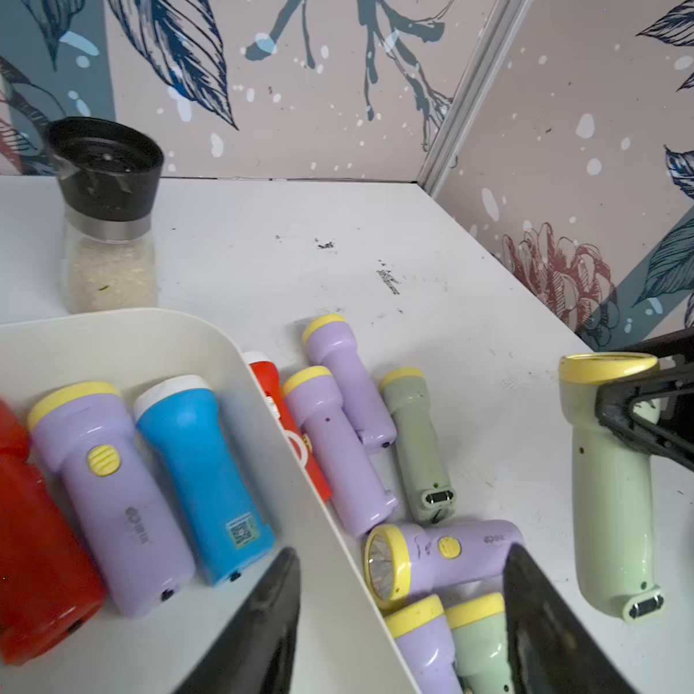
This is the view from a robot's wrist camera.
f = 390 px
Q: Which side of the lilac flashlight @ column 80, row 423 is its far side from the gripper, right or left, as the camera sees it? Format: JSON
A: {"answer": "left"}
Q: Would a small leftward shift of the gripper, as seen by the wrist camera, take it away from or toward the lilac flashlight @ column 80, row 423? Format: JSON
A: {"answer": "toward"}
